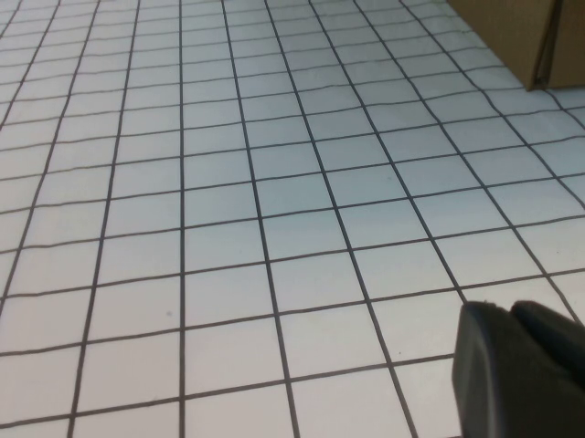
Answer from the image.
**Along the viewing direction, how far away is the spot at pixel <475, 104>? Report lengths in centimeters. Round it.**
around 42 cm

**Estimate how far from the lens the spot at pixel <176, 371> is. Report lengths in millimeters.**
around 259 mm

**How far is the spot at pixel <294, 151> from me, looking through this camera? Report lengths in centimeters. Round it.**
around 39 cm

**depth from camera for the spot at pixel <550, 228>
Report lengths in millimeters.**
around 314 mm

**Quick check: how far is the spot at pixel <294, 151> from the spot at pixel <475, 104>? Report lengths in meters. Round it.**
around 0.14 m

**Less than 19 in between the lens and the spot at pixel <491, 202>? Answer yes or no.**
yes

